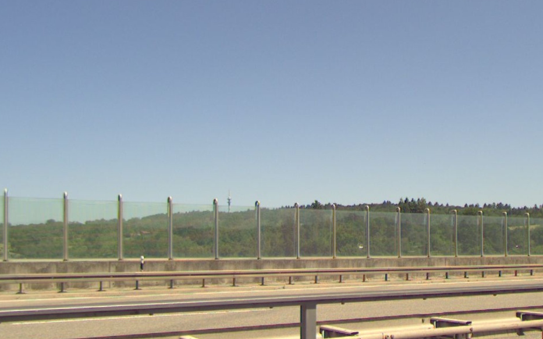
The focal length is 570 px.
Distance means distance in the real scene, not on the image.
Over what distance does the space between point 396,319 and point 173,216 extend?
63.1 feet

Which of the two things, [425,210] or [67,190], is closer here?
[67,190]

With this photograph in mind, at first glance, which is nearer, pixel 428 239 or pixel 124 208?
pixel 124 208

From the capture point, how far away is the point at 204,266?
24.4m

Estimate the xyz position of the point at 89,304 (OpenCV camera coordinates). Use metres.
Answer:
(-4.80, 3.46, 15.40)

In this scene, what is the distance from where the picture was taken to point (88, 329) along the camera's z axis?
1038cm

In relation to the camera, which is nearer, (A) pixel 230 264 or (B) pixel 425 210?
(A) pixel 230 264

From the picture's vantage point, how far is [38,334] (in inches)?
386

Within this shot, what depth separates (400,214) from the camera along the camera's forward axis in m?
29.3

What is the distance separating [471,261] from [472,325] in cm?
2597

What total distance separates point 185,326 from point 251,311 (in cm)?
298

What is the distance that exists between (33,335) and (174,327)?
2.35 metres

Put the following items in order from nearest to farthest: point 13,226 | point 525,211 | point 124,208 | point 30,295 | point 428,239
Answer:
point 30,295
point 13,226
point 124,208
point 428,239
point 525,211

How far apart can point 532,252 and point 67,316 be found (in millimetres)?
29355

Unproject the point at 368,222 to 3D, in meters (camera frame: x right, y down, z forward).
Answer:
(4.88, 2.56, 28.41)

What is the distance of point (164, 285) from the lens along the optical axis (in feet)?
72.6

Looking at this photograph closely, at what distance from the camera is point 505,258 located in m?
32.5

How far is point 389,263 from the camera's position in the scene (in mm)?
27164

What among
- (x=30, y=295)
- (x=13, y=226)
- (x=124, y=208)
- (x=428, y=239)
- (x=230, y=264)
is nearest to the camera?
(x=30, y=295)

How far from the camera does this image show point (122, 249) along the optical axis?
910 inches

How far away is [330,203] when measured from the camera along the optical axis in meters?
27.8

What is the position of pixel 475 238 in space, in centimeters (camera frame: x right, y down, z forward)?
(1188, 381, 3225)

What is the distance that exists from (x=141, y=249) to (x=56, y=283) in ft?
11.2
